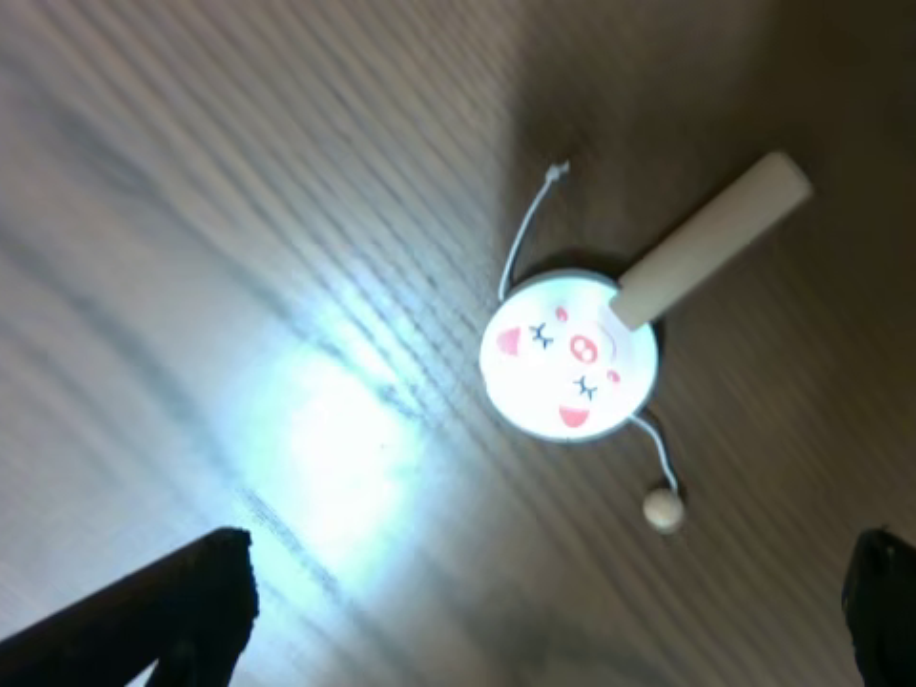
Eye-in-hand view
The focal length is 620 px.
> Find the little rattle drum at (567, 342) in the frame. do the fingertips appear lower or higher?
Lower.
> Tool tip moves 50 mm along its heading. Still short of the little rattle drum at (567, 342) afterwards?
Yes.
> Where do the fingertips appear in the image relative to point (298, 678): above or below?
Above.
